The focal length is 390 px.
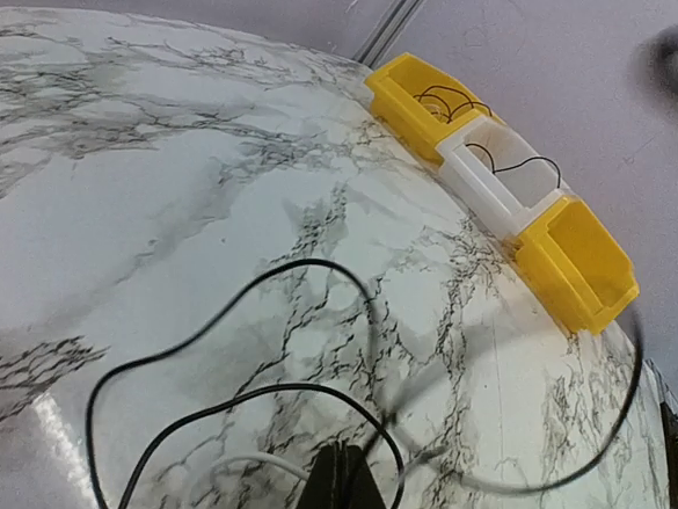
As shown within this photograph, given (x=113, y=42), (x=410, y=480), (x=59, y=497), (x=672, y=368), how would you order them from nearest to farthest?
(x=59, y=497), (x=410, y=480), (x=113, y=42), (x=672, y=368)

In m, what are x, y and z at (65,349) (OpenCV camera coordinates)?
(-0.087, 0.030, 0.101)

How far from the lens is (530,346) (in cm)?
26.7

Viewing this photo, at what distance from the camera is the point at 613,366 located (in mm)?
351

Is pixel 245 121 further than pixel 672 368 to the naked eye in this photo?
No

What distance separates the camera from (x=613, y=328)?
444 millimetres

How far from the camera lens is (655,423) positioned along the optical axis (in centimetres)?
33.1

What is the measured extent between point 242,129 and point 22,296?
181 millimetres

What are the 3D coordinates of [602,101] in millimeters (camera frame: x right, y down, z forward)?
(394, -230, 465)

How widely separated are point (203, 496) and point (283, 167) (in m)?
0.194

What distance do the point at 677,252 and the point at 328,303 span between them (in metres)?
0.578

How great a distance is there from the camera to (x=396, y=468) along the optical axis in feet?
0.454

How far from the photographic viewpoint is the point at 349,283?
0.201 meters

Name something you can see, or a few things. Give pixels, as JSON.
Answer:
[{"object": "white wire", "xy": [275, 460]}]

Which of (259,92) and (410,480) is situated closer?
(410,480)

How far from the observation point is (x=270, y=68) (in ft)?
1.178

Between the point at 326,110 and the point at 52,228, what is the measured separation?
0.917 feet

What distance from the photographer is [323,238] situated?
21.5 centimetres
